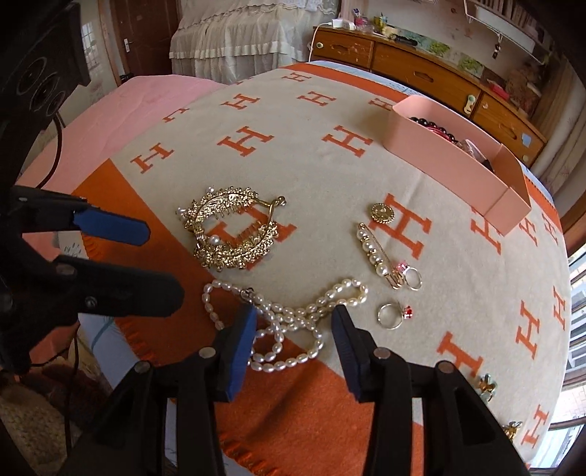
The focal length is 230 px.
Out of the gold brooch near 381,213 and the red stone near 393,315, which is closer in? red stone
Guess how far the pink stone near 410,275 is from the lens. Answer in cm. 13.8
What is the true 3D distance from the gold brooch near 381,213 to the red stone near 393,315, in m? 0.077
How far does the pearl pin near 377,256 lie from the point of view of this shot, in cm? 14.3
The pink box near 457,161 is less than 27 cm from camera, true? Yes.
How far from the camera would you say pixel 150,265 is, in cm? 14.0
